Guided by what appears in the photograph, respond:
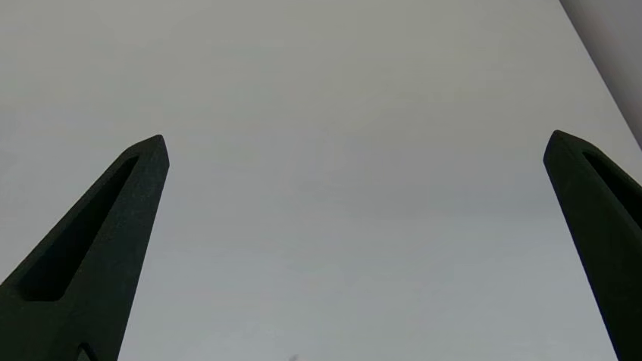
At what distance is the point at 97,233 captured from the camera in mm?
89

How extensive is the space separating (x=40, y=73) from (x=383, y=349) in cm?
39.8

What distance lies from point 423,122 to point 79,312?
15.06 inches

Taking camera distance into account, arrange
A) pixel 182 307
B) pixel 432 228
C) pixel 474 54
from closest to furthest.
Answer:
pixel 182 307, pixel 432 228, pixel 474 54

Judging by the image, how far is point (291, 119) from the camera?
42.5cm

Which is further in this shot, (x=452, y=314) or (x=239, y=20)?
(x=239, y=20)

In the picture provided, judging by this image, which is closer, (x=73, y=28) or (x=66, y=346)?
(x=66, y=346)

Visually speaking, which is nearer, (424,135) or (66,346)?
(66,346)

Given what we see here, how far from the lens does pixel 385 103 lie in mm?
446

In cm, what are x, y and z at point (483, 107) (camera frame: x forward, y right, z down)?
(44.9, 14.8, -6.7)

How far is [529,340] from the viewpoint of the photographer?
0.294 metres

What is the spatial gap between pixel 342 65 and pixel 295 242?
0.221 meters

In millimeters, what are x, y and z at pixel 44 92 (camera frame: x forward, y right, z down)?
(433, -250, -80)

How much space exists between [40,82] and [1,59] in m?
0.065

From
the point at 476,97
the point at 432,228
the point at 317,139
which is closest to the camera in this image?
the point at 432,228

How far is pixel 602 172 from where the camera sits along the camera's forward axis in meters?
0.104

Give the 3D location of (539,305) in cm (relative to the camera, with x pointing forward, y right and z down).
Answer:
(31.0, 13.7, 7.8)

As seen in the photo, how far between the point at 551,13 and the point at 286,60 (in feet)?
1.087

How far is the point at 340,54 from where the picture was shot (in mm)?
498

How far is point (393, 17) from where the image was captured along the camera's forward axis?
558 millimetres

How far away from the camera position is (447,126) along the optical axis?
42.8 cm

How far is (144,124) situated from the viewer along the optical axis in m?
0.411

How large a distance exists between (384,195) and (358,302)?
93 mm
